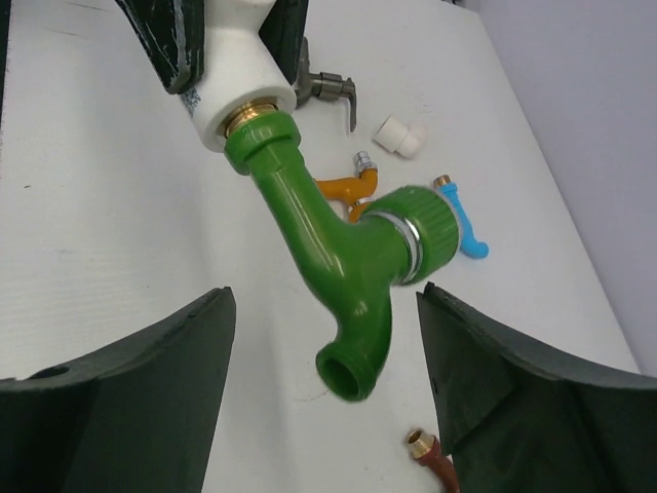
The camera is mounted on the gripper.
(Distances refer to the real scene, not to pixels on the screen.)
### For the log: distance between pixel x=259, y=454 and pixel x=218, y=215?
8.0 inches.

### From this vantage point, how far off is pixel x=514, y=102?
26.3 inches.

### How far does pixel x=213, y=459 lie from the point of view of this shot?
11.4 inches.

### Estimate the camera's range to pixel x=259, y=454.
11.9 inches.

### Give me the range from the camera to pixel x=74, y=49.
14.6 inches.

